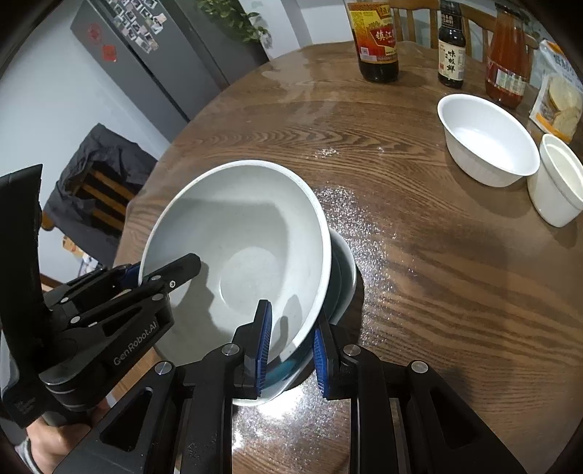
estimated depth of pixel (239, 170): 5.8 in.
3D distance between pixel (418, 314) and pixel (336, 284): 2.7 in.
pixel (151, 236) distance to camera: 6.0 in.
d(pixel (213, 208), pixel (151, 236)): 2.2 in.
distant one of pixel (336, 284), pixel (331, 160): Pixel (331, 160).
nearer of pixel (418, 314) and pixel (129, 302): Pixel (129, 302).
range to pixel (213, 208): 6.6 in.
